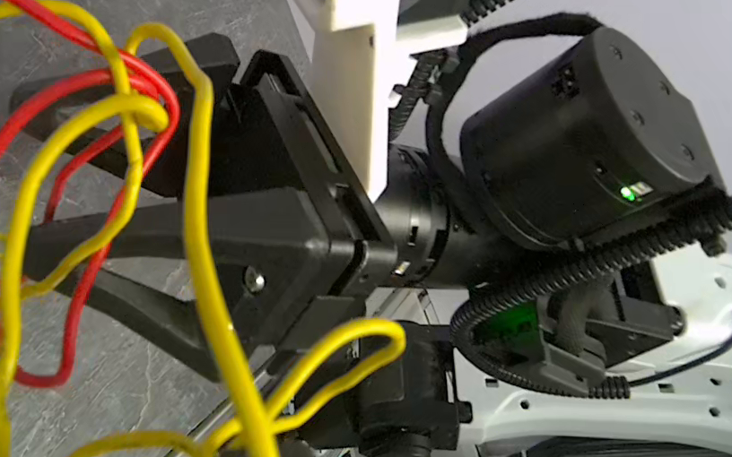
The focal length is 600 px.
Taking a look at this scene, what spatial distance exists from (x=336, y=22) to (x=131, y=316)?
0.099 m

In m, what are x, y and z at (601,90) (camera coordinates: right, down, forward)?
(0.070, -0.041, 0.201)

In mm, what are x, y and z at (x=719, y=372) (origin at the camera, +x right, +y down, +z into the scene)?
(165, 61, 342)

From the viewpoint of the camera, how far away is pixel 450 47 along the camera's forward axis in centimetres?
18.4

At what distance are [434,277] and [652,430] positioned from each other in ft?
0.897

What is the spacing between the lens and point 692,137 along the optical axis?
0.742ft

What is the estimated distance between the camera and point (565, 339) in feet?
0.909

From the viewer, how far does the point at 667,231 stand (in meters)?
0.224

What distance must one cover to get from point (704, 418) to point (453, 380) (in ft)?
0.480

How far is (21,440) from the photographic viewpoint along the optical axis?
31.9 cm

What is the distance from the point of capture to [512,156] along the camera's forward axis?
8.77 inches

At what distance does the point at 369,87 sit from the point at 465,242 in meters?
0.087

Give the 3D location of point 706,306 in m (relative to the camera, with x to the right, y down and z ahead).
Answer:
(0.150, 0.030, 0.319)

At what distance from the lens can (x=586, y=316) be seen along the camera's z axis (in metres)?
0.277

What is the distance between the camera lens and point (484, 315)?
0.895 ft

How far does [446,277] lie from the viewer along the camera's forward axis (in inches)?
9.79
